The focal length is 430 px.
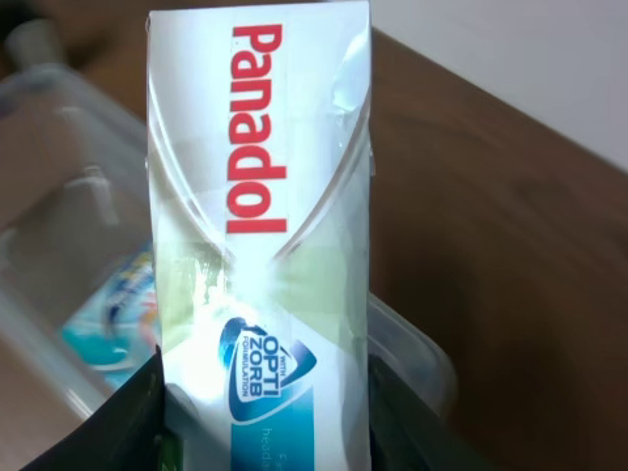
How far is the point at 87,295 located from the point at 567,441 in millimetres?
352

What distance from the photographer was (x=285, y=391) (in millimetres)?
77

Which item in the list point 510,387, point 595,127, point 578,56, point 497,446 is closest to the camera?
point 497,446

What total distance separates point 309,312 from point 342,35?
56 mm

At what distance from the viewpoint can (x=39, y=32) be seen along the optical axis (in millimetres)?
338

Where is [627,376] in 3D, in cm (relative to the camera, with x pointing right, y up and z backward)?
(23.0, -10.4, -33.9)

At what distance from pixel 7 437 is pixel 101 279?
115 mm

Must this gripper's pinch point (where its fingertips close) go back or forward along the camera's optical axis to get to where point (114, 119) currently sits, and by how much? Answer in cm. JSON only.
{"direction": "forward", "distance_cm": 17.5}

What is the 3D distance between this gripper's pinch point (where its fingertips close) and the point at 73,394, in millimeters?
206

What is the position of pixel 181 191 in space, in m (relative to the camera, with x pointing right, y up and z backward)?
(-0.027, 0.009, -0.083)

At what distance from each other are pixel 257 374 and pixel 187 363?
0.53 inches

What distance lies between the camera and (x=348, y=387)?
0.257 ft

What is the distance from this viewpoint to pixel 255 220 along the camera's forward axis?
82mm

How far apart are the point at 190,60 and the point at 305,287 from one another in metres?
0.05

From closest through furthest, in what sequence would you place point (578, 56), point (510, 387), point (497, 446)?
point (497, 446) < point (510, 387) < point (578, 56)

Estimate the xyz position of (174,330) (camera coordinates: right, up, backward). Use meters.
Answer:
(-0.027, -0.018, -0.079)

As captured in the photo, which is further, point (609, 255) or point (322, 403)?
point (609, 255)

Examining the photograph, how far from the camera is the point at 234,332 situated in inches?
3.09

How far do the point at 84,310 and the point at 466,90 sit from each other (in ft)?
1.36

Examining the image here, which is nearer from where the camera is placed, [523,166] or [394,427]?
[394,427]

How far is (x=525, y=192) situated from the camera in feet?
1.34

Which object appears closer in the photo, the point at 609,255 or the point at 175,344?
the point at 175,344

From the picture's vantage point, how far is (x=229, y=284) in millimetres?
80

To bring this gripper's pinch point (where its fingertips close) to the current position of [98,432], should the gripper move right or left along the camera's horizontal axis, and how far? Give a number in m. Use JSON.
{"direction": "left", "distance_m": 0.021}

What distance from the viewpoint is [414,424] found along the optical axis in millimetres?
67

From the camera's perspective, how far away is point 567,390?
32.5cm

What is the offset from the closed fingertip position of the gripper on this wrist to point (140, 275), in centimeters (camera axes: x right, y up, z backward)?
(-10.5, 0.8, -17.7)
